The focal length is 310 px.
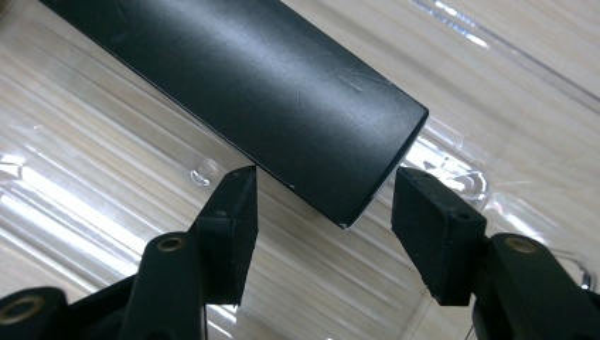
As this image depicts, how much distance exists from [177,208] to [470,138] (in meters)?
0.155

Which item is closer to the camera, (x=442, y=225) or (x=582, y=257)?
(x=442, y=225)

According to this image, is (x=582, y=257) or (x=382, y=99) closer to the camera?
(x=382, y=99)

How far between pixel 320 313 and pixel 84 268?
0.115 metres

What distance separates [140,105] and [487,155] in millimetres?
182

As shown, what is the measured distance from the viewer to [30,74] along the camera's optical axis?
6.02 inches

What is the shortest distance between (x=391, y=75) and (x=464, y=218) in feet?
0.366

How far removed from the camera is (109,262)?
5.77 inches

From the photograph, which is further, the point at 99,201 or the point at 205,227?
the point at 99,201

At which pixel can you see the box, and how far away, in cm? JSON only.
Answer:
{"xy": [283, 85], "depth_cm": 11.5}

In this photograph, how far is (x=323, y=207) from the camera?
112 millimetres

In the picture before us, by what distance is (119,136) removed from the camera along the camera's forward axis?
0.500ft

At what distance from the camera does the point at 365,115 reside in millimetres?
113

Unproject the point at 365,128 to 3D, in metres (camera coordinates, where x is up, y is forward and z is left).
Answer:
(0.015, 0.113, -0.024)

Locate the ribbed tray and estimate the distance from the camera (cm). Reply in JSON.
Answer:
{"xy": [91, 184], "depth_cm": 15.0}

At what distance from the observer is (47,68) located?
15.4 centimetres

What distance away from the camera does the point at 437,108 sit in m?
0.164

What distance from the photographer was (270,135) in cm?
11.3

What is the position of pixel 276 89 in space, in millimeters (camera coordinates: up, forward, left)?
(30, 115, 8)
